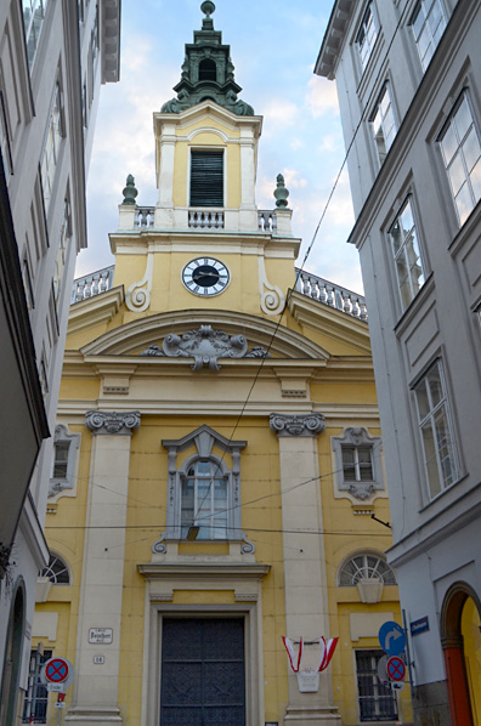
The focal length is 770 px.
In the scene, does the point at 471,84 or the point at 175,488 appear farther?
the point at 175,488

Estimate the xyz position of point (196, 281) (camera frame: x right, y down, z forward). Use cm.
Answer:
(-148, -274, 2563)

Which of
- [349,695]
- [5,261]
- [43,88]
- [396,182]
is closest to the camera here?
[5,261]

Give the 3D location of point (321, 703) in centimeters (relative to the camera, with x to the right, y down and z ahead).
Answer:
(208, 878, 1953)

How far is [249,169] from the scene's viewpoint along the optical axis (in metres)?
27.9

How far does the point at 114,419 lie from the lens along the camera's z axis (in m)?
22.7

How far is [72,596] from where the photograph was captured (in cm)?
2060

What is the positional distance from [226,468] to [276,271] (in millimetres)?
7430

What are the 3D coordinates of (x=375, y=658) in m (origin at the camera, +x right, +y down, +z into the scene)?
(3.66, 7.99, 20.51)

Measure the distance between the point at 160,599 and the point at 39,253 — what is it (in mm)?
11320

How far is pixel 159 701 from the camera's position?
19938mm

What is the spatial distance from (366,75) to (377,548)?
12592mm

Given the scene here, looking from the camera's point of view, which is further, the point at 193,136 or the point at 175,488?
the point at 193,136

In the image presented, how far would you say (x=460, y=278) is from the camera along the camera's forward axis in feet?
39.0

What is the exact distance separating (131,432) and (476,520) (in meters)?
13.7

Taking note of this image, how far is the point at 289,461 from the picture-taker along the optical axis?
22.6m

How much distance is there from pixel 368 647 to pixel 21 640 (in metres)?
10.7

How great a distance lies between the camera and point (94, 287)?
85.1ft

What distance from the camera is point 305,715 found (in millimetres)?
19300

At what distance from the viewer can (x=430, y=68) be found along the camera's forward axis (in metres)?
13.0

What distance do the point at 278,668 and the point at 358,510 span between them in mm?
4991

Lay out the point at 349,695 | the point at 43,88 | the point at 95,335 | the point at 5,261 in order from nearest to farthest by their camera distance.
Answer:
the point at 5,261 → the point at 43,88 → the point at 349,695 → the point at 95,335

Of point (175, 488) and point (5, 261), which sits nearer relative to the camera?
point (5, 261)
